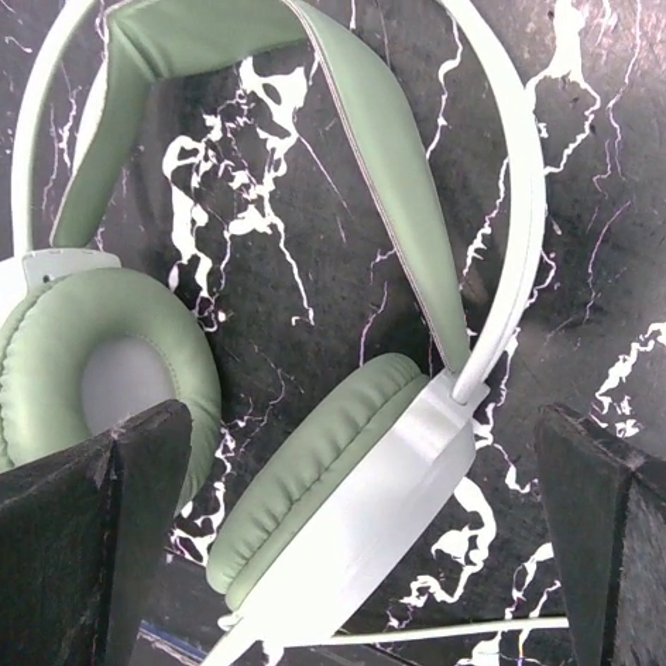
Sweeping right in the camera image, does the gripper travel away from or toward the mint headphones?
Away from.
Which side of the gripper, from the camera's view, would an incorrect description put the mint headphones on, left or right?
Right.
